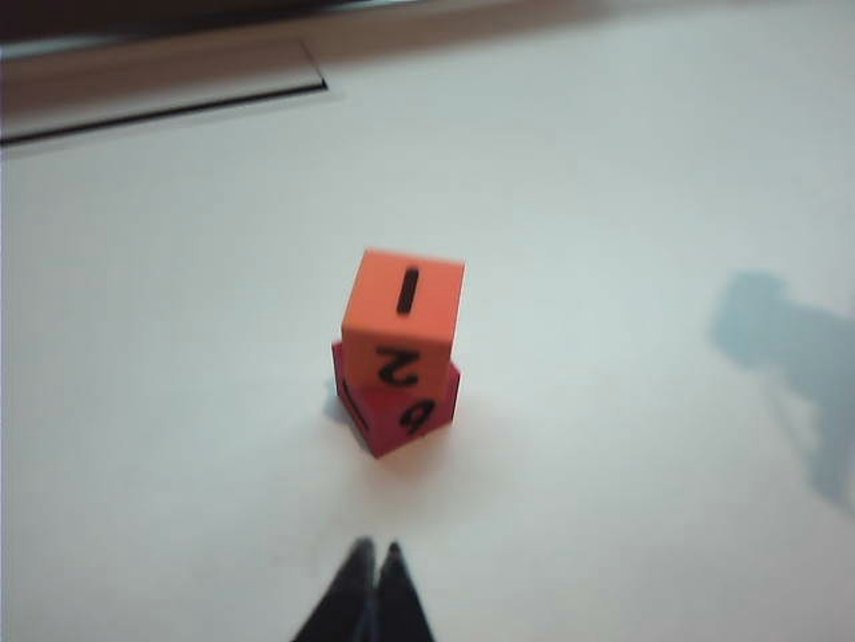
Of the red block @ column 390, row 417 and the orange block @ column 398, row 321, the fingers are closer to the orange block.
